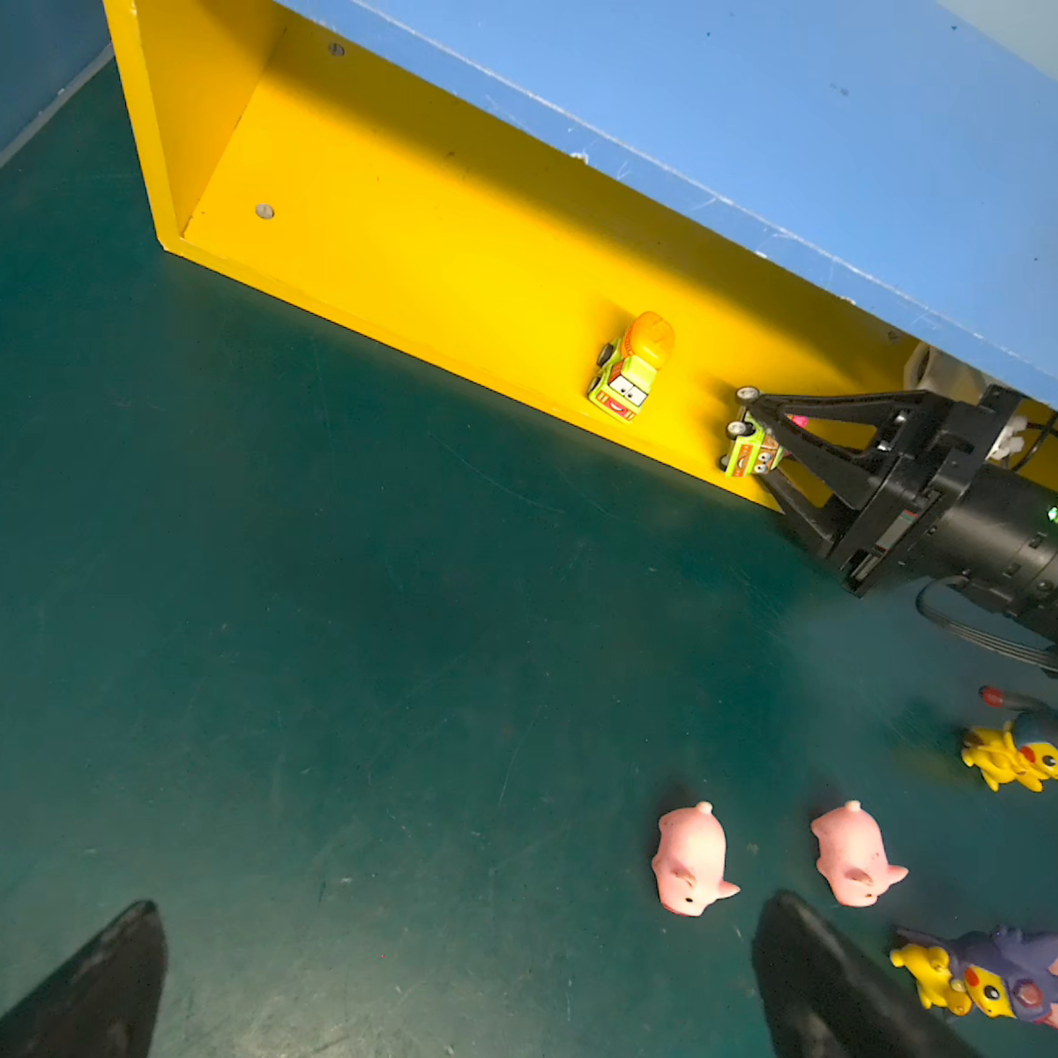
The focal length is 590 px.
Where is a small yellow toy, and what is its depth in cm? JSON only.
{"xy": [942, 989], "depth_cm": 29.9}
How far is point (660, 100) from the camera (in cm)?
22.3
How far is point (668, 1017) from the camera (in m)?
0.277
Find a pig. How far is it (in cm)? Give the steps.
Pixel: (854, 865)
Edge pixels: (823, 875), (880, 837)
Size in pixels = sqrt((880 - 823)**2 + (875 - 837)**2) = 69 px
Actual size ~ 3.4 cm
Depth = focal length * actual size / size in pixels = 590 * 3.4 / 69 = 29.1 cm
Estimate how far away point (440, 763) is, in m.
0.277
